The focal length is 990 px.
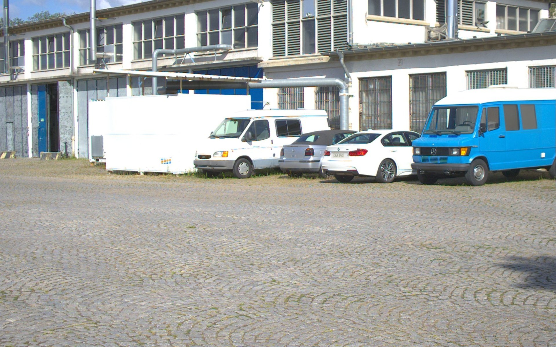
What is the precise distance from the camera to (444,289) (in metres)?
9.72

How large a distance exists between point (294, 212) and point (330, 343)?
9.62 meters

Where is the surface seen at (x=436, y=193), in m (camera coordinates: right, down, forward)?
(3.59, 0.52, 22.23)

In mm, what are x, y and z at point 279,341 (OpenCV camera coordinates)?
(27, 1298, 7546)

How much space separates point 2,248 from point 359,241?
15.0 feet

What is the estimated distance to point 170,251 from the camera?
12.0m

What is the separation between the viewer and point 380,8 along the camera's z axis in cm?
3721

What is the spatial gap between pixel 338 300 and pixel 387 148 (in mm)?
17327

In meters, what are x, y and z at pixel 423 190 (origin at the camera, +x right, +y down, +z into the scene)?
(3.47, 0.47, 23.34)

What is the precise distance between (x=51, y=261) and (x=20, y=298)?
7.81 feet

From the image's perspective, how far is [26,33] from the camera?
5592 centimetres

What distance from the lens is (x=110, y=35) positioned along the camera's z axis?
164 feet

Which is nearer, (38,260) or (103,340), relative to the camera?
(103,340)

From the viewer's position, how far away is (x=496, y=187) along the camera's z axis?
2351cm

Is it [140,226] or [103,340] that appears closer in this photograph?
[103,340]

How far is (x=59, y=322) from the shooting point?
7.99m

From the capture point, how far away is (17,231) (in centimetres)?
1439

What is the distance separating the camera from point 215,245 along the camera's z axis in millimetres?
12601

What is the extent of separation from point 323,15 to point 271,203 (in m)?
20.0

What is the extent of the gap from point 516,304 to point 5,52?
176 feet

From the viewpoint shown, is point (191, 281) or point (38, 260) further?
point (38, 260)

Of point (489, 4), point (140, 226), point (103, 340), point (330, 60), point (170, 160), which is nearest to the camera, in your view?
point (103, 340)

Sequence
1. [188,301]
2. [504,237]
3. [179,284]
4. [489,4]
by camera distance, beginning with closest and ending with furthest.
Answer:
[188,301], [179,284], [504,237], [489,4]
